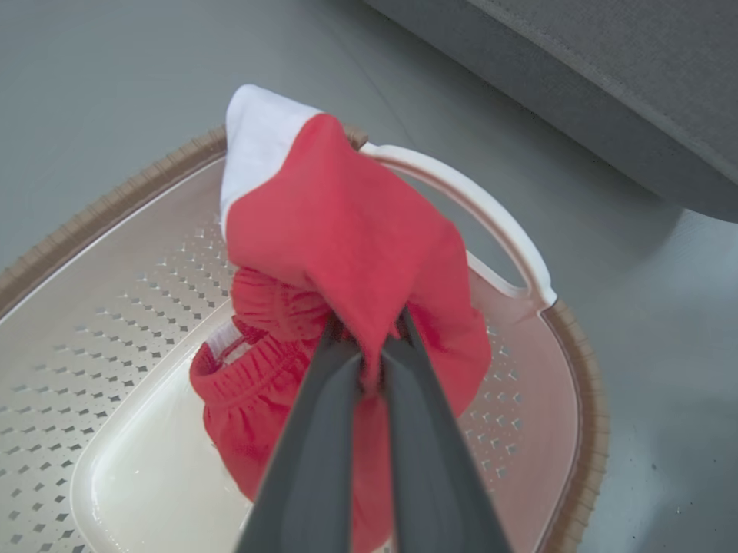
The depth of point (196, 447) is 27.0 cm.
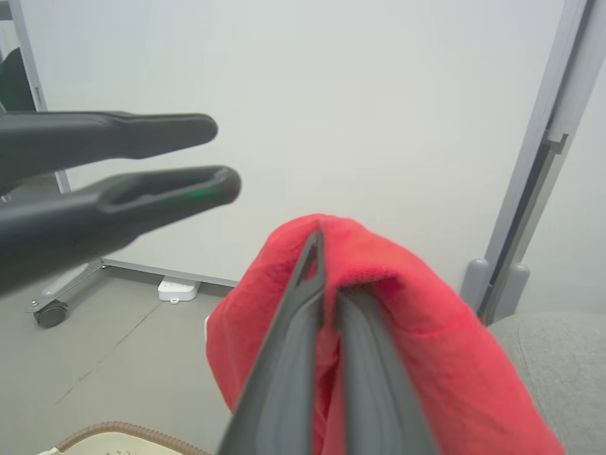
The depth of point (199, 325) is 77.4 cm.
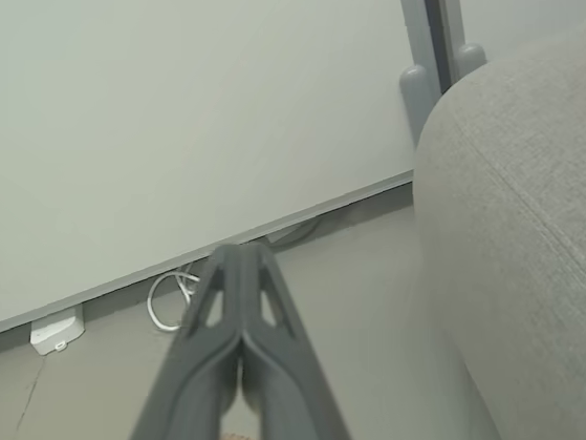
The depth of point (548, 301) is 27.5 cm.
